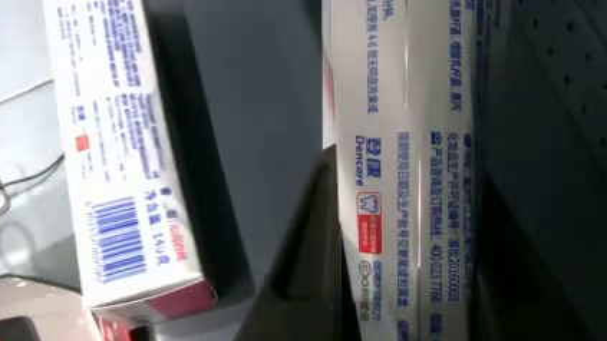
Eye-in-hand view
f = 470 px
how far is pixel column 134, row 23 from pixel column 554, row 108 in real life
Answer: 10.9 in
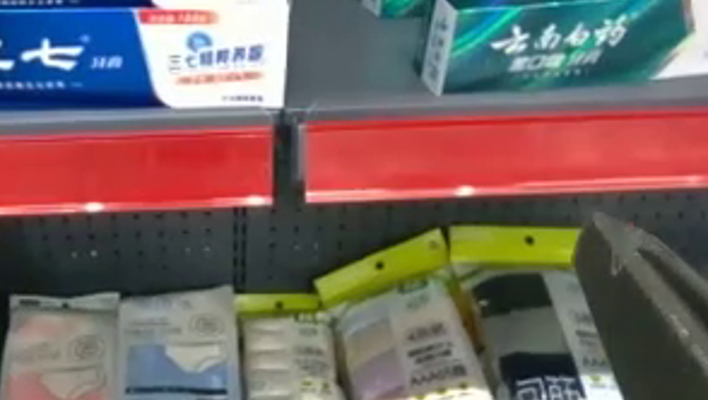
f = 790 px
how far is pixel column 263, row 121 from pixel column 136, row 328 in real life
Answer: 16.9 in
